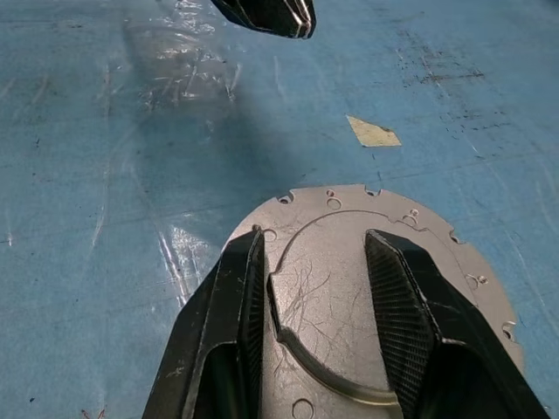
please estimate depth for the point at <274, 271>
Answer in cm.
The point at <274, 271> sits about 10 cm away.
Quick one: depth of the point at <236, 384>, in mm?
I'd estimate 62 mm.
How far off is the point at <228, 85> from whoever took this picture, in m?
Depth: 0.22 m.
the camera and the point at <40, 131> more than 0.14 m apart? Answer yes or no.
Yes
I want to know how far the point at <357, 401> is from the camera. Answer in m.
Somewhere near 0.08 m.
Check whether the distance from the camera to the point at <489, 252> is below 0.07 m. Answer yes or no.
No
